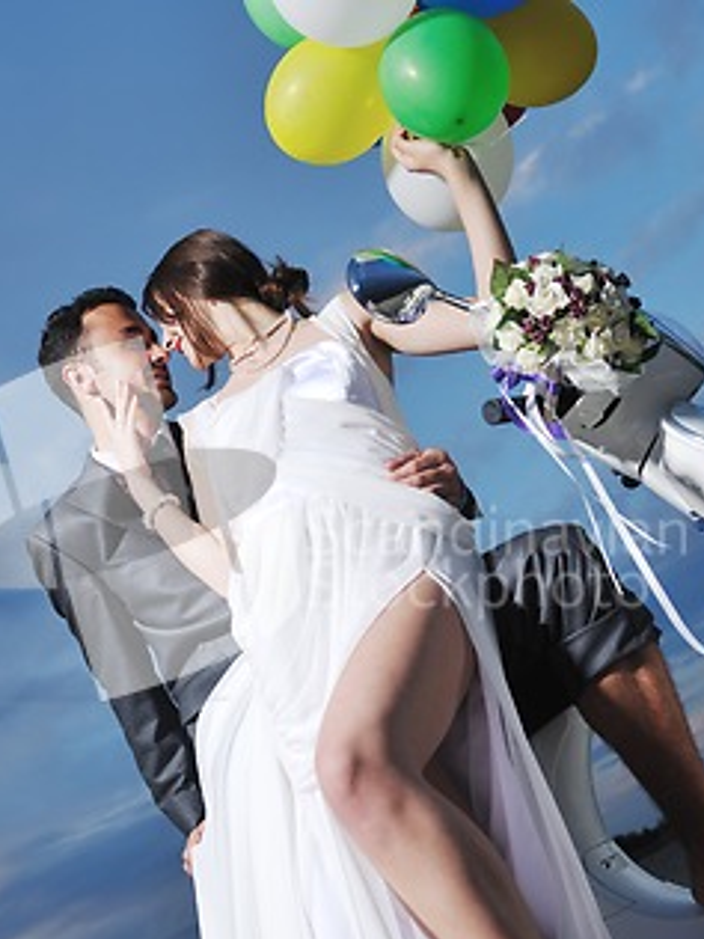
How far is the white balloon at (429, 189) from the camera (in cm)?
253.5
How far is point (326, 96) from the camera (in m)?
2.46
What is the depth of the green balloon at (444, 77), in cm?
224.4
